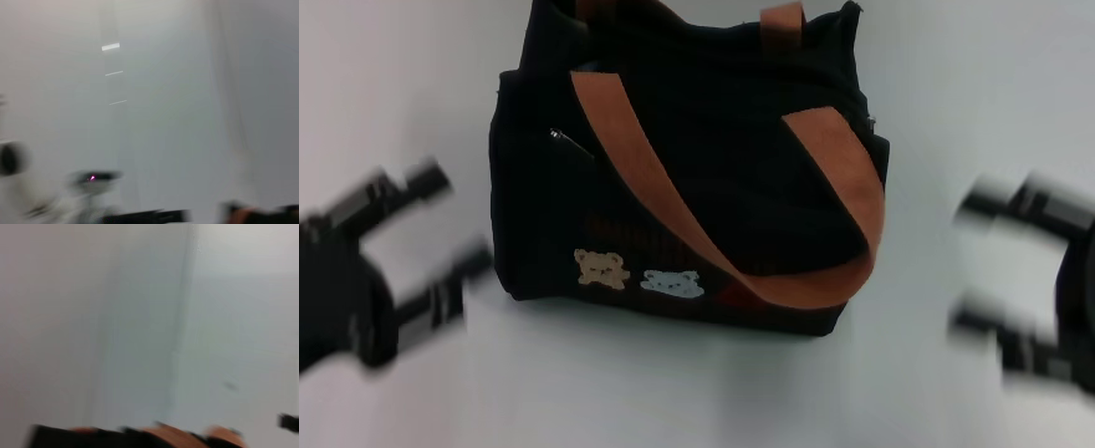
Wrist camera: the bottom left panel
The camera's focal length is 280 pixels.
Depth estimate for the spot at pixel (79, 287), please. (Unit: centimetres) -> around 65.3 cm
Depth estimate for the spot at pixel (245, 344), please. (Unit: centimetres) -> around 93.4 cm
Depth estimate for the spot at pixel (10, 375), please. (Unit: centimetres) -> around 52.2 cm
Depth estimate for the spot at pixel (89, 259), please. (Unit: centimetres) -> around 66.8 cm
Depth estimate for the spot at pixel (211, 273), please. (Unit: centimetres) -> around 104.1 cm
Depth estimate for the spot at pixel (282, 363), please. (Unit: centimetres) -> around 87.0 cm
